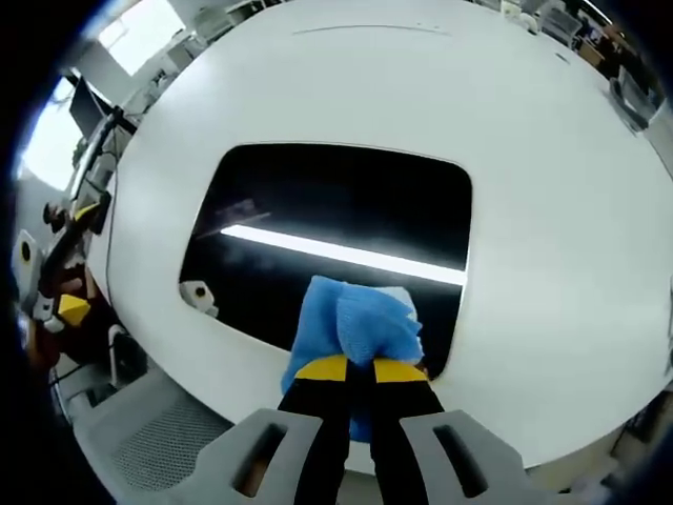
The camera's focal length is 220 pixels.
**Question:** Work out how far the surface at (434, 388) is from the camera's viewpoint.
(A) 12.2 centimetres (B) 6.1 centimetres (C) 3.0 centimetres (D) 24.4 centimetres
**Answer:** (A)

**Question:** The blue cleaning cloth at (352, 324) to the surface at (269, 219), how far?
(A) 10.4 centimetres (B) 5.3 centimetres
**Answer:** (A)

**Question:** Along the viewing direction, how far away is the surface at (269, 219)?
(A) 15.9 centimetres (B) 7.8 centimetres
**Answer:** (A)

**Question:** Looking at this photo, is the surface at (419, 81) or the blue cleaning cloth at (352, 324) farther from where the picture was taken?
(A) the surface at (419, 81) (B) the blue cleaning cloth at (352, 324)
**Answer:** (A)

**Question:** Tell me the depth offset from the surface at (445, 331) to the surface at (257, 210).
(A) 8.0 centimetres (B) 3.8 centimetres (C) 2.6 centimetres (D) 5.5 centimetres
**Answer:** (B)

